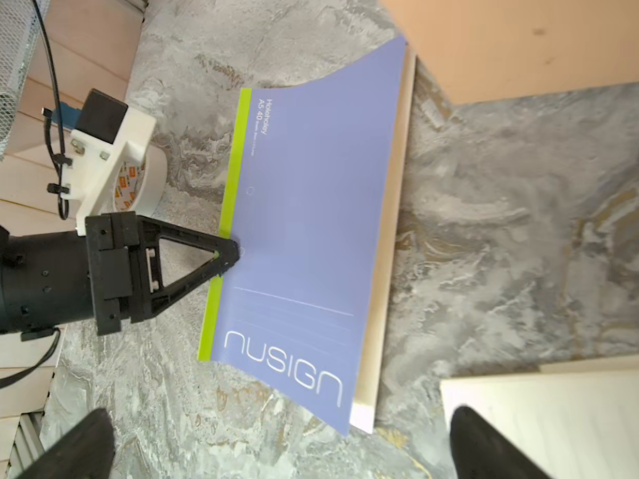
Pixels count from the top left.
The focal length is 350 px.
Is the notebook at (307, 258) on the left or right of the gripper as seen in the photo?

Right

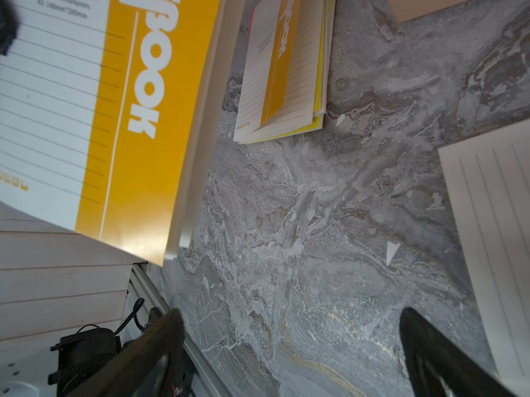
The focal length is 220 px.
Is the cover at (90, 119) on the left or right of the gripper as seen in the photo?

Left

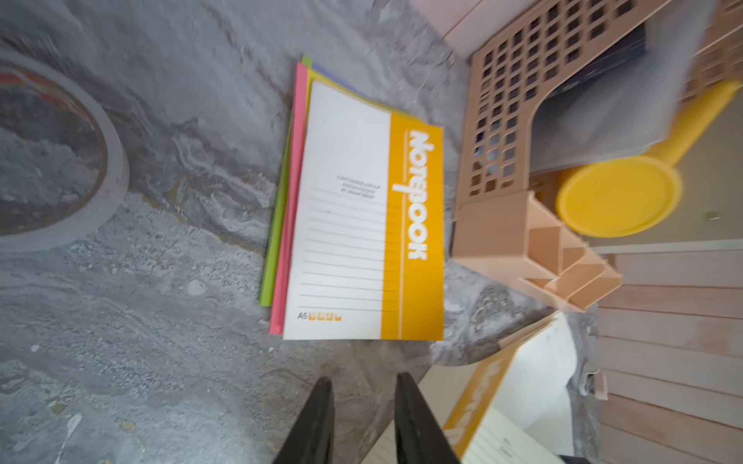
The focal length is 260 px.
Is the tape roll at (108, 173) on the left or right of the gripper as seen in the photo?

Left

